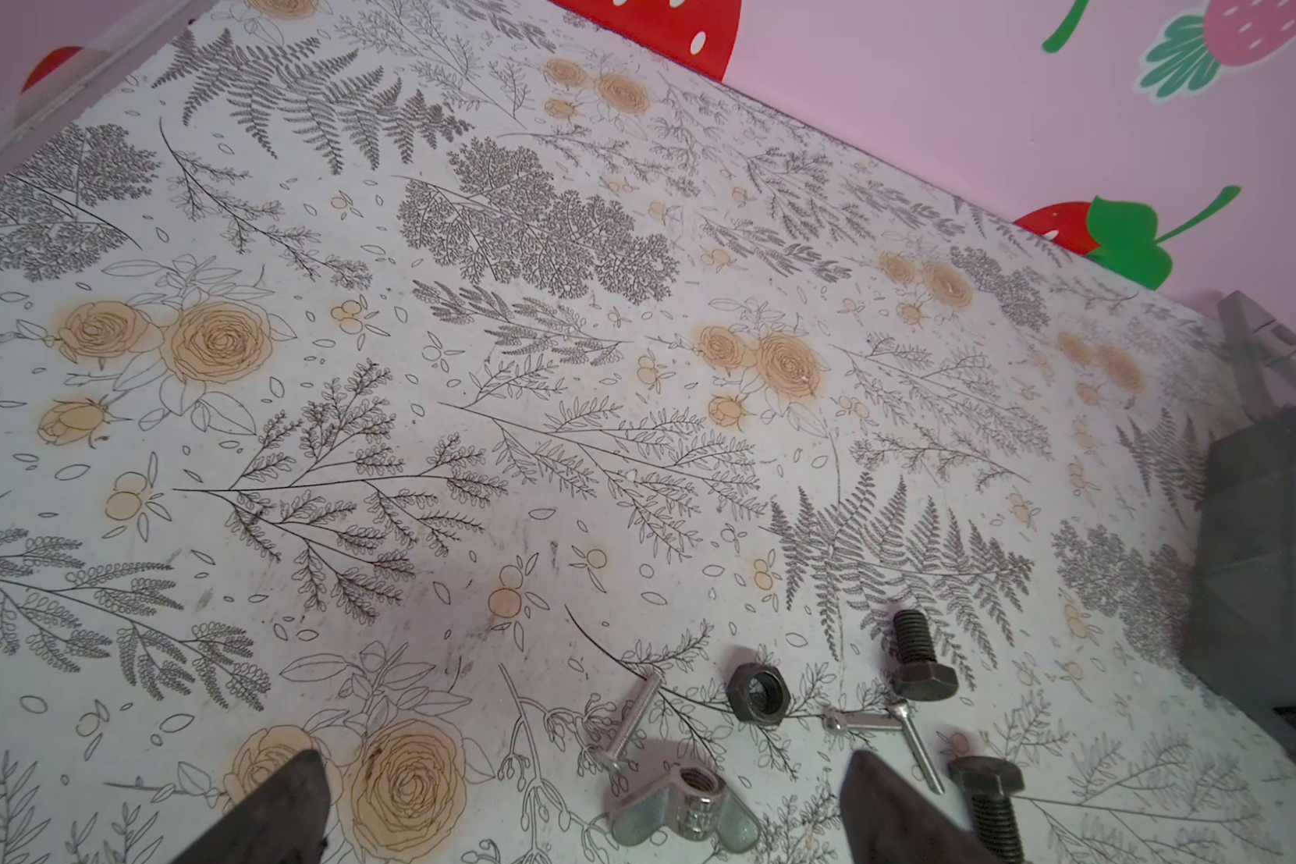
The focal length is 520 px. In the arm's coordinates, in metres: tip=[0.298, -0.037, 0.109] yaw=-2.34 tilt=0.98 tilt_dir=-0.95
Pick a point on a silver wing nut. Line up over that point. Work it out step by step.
Silver wing nut: pixel (687, 802)
Going straight down, the gripper lands at: (518, 769)
Offset right in the image: about 0.056 m
Offset up in the image: about -0.010 m
Image right, in the arm's axes = (cos(yaw), sin(yaw)) = (cos(-2.34), sin(-2.34)) = (-0.696, -0.718)
Image up, in the arm's axes = (-sin(yaw), cos(yaw)) = (0.718, -0.696)
Move = offset right * image right + offset up * image up = 0.056 * (-0.696, -0.718) + (-0.010) * (0.718, -0.696) = (-0.046, -0.033) m
Target = tip + move = (0.298, -0.037) + (-0.046, -0.033) = (0.252, -0.070) m
Distance to move = sqrt((-0.046)^2 + (-0.033)^2) = 0.057 m
Lined up to begin with (within 0.02 m)? 0.057 >= 0.02, so no
